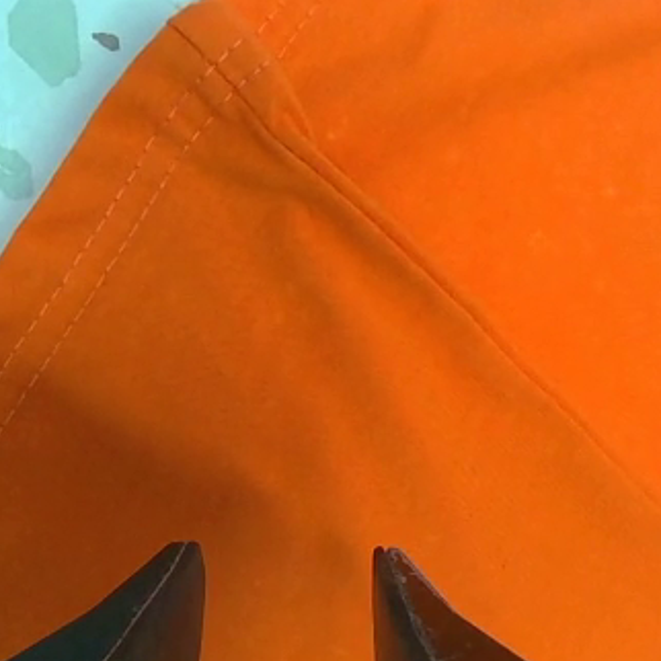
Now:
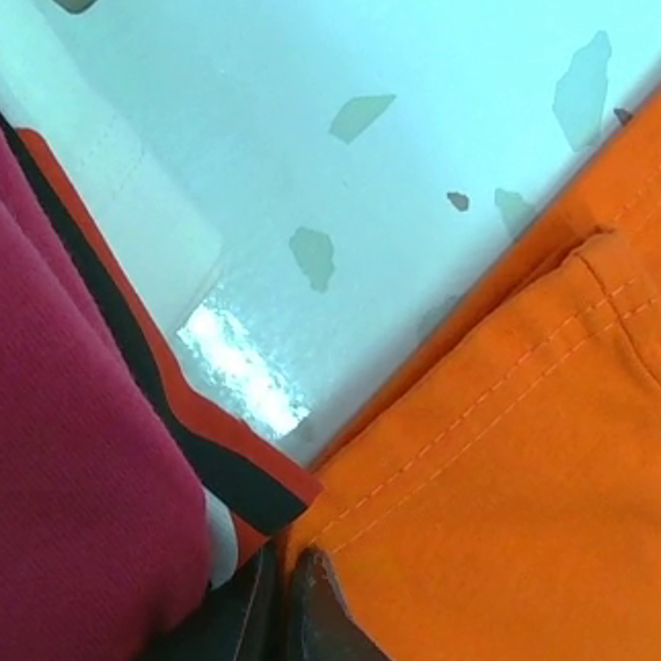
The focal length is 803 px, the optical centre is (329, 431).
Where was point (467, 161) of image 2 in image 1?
out of view
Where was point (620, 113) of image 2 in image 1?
[103, 38]
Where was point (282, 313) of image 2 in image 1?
out of view
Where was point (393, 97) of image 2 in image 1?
out of view
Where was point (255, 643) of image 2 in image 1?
on the gripper
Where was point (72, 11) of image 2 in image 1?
out of view
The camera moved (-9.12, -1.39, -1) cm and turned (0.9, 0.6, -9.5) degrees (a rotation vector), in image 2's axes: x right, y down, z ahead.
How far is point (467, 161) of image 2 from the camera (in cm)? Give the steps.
Match in image 1: out of view, so can't triangulate
Depth by eye ≈ 15.1 cm
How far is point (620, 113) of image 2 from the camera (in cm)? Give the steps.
Match in image 1: (103, 38)
Lens distortion: small
Corrected for the turn = (103, 38) rotated by (-0.9, -0.6, 9.5) degrees = (162, 20)
Disparity in x = 162 - 620 = -458 px
Pixels from centre = 162 - 329 = -167 px
Depth = (focal length × move right - pixels from centre × move ahead) / disparity = (803 × (-9.12) - (-167) × (-1)) / (-458) = (-7323.36 - 167) / (-458) = -7490.36 / (-458) = 16.4 cm
